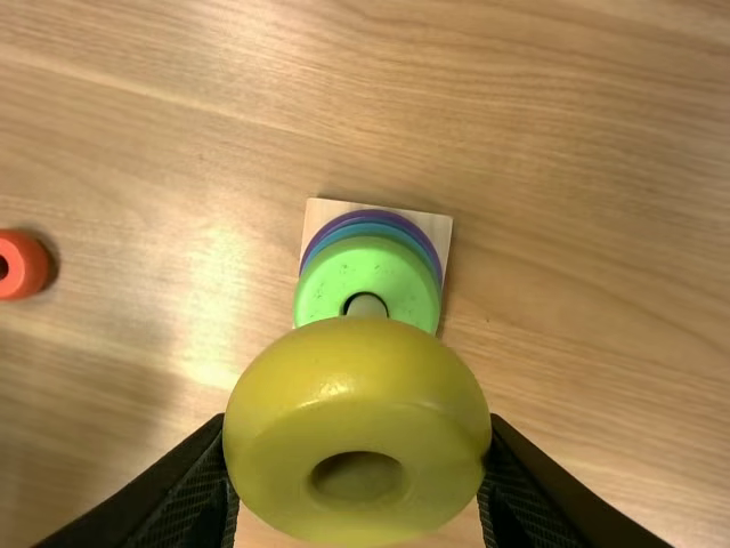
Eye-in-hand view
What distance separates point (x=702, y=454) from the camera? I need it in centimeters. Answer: ~28.5 centimeters
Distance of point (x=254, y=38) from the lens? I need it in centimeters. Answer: ~25.6 centimeters
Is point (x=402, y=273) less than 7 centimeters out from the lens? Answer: no
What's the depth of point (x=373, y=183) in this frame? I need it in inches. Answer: ~10.5 inches
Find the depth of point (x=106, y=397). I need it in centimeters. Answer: ~29.1 centimeters
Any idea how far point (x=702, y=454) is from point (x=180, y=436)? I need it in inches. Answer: ~13.5 inches
